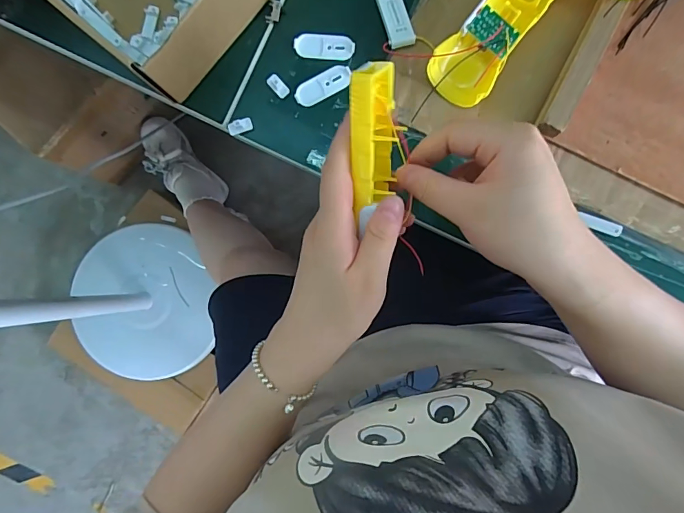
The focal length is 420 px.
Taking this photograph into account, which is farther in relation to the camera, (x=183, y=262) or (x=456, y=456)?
(x=183, y=262)

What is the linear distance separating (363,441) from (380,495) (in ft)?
0.11

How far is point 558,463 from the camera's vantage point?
20.0 centimetres

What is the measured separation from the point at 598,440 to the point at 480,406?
62 millimetres

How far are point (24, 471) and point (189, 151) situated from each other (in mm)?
969

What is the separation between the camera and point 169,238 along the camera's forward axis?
1.02 metres

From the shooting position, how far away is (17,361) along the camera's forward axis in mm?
1121

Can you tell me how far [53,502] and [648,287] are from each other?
4.681 feet

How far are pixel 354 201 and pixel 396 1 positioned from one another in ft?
0.63

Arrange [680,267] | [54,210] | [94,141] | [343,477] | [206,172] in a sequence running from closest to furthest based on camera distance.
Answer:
1. [343,477]
2. [680,267]
3. [94,141]
4. [206,172]
5. [54,210]

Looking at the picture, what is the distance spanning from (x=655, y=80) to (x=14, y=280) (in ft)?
4.55

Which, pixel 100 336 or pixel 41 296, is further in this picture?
pixel 41 296

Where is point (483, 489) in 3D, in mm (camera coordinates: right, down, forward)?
(68, 112, 197)

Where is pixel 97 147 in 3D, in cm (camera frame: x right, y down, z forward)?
(-52.4, -23.2, 93.4)

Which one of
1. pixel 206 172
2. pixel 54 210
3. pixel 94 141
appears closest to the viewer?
pixel 94 141

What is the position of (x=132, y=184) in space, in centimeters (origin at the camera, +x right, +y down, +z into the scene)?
(-53.9, -18.4, 111.7)

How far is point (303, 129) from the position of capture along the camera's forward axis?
367 mm

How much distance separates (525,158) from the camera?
23.3cm

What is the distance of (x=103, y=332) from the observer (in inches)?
38.88

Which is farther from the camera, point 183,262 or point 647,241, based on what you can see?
point 183,262

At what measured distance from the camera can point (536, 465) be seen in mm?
203

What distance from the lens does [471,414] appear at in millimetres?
241

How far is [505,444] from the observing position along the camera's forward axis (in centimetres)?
21.8
